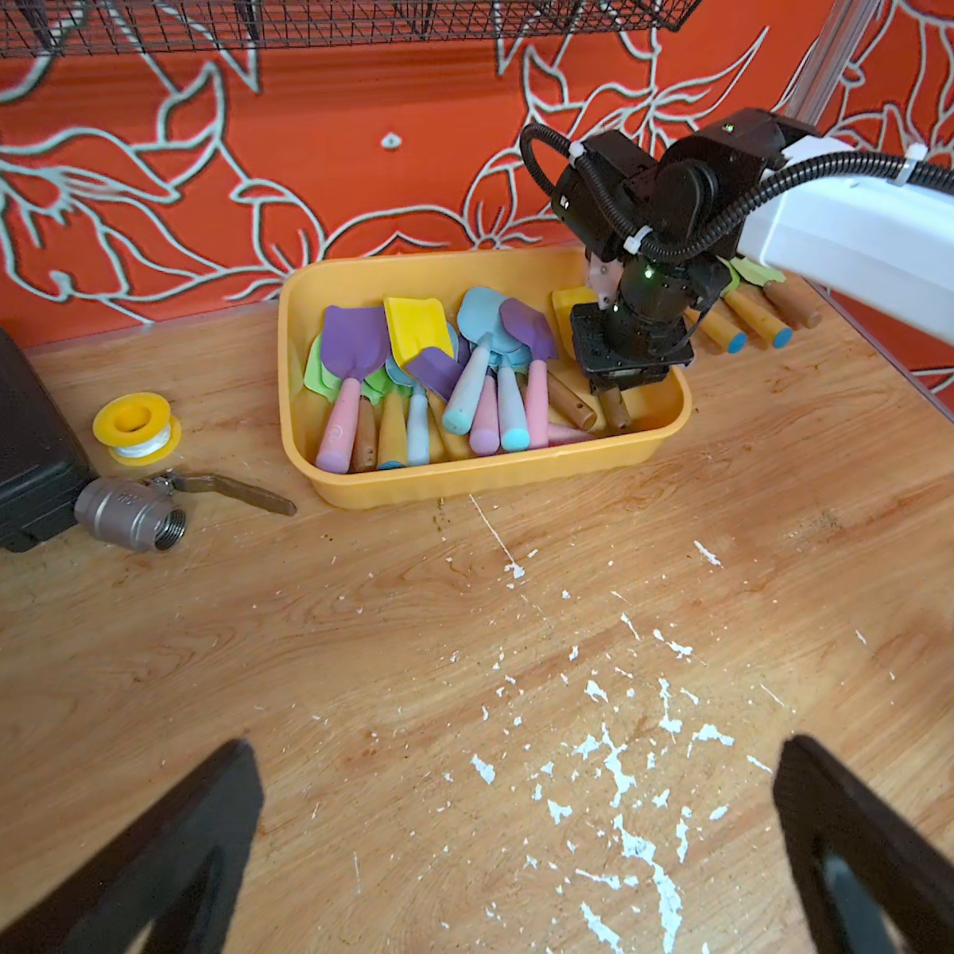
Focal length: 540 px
the wooden handle at (x=565, y=402) L/R	right
the wooden handle at (x=565, y=402) z distance from camera (cm)	52.3
